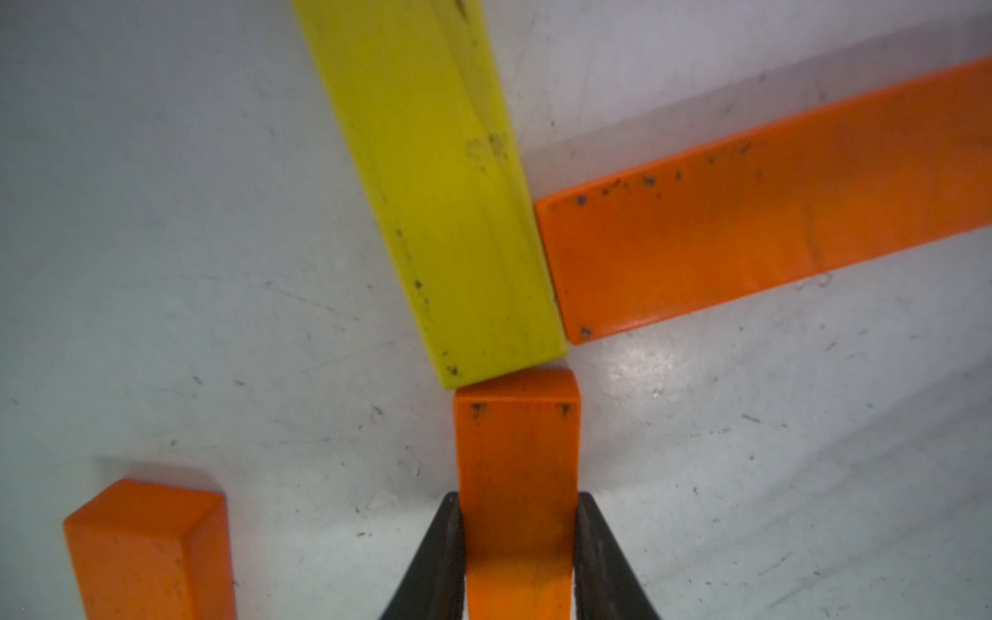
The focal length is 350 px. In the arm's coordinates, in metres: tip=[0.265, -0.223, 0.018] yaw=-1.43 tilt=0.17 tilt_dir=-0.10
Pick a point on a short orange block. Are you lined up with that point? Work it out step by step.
Short orange block: at (518, 456)
Going straight down, the gripper lands at: (513, 508)
Gap right in the image ≈ 0.000 m
Gap up in the image ≈ 0.023 m
Image right, in the arm's axes = (cos(yaw), sin(yaw)) = (cos(-1.43), sin(-1.43)) = (0.140, -0.990)
Image up, in the arm's axes = (-sin(yaw), cos(yaw)) = (0.990, 0.140)
Move = gap right × image right + gap up × image up = 0.000 × (0.140, -0.990) + 0.023 × (0.990, 0.140) = (0.023, 0.003) m
Target = tip + move = (0.265, -0.223) + (0.023, 0.003) = (0.288, -0.220) m
Distance to move = √(0.023² + 0.003²) = 0.023 m
Lined up (within 0.02 m)? 0.023 ≥ 0.02, so no
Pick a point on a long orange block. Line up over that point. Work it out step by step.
Long orange block: at (752, 215)
Going straight down, the gripper lands at: (513, 508)
Gap right in the image ≈ 0.043 m
Gap up in the image ≈ 0.073 m
Image right, in the arm's axes = (cos(yaw), sin(yaw)) = (cos(-1.43), sin(-1.43)) = (0.140, -0.990)
Image up, in the arm's axes = (-sin(yaw), cos(yaw)) = (0.990, 0.140)
Move = gap right × image right + gap up × image up = 0.043 × (0.140, -0.990) + 0.073 × (0.990, 0.140) = (0.078, -0.032) m
Target = tip + move = (0.265, -0.223) + (0.078, -0.032) = (0.343, -0.255) m
Distance to move = √(0.078² + (-0.032)²) = 0.084 m
Lined up before moving (within 0.02 m)? 0.084 ≥ 0.02, so no
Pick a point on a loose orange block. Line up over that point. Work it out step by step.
Loose orange block: at (150, 553)
Going straight down, the gripper lands at: (513, 508)
Gap right in the image ≈ -0.092 m
Gap up in the image ≈ -0.004 m
Image right, in the arm's axes = (cos(yaw), sin(yaw)) = (cos(-1.43), sin(-1.43)) = (0.140, -0.990)
Image up, in the arm's axes = (-sin(yaw), cos(yaw)) = (0.990, 0.140)
Move = gap right × image right + gap up × image up = -0.092 × (0.140, -0.990) + (-0.004) × (0.990, 0.140) = (-0.017, 0.091) m
Target = tip + move = (0.265, -0.223) + (-0.017, 0.091) = (0.248, -0.132) m
Distance to move = √((-0.017)² + 0.091²) = 0.093 m
Lined up before moving (within 0.02 m)? 0.093 ≥ 0.02, so no
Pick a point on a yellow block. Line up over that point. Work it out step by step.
Yellow block: at (446, 204)
Going straight down, the gripper lands at: (513, 508)
Gap right in the image ≈ -0.013 m
Gap up in the image ≈ 0.075 m
Image right, in the arm's axes = (cos(yaw), sin(yaw)) = (cos(-1.43), sin(-1.43)) = (0.140, -0.990)
Image up, in the arm's axes = (-sin(yaw), cos(yaw)) = (0.990, 0.140)
Move = gap right × image right + gap up × image up = -0.013 × (0.140, -0.990) + 0.075 × (0.990, 0.140) = (0.072, 0.023) m
Target = tip + move = (0.265, -0.223) + (0.072, 0.023) = (0.337, -0.200) m
Distance to move = √(0.072² + 0.023²) = 0.076 m
Lined up before moving (within 0.02 m)? 0.076 ≥ 0.02, so no
